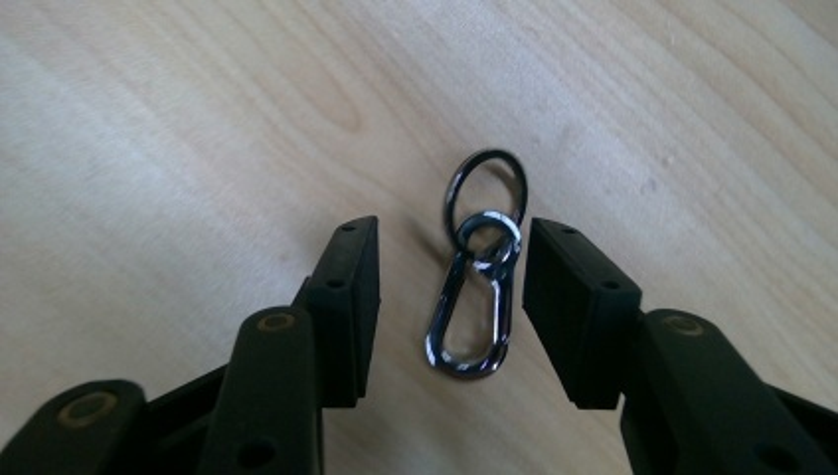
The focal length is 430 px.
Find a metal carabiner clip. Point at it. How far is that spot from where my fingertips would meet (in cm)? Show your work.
Where the fingertips would meet: at (451, 270), depth: about 11.2 cm
Metal carabiner clip: at (493, 262), depth: about 11.9 cm
Ahead = object depth - fingertip depth = 11.9 - 11.2 = 0.7 cm
Right of the fingertips: about 1.2 cm
Down from the fingertips: about -0.2 cm
Straight-line distance = sqrt(ahead^2 + right^2 + down^2) = sqrt(0.7^2 + 1.2^2 + (-0.2)^2) = 1.4 cm
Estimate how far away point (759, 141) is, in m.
0.128
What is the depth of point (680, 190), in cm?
12.7
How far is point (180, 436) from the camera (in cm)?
6.2
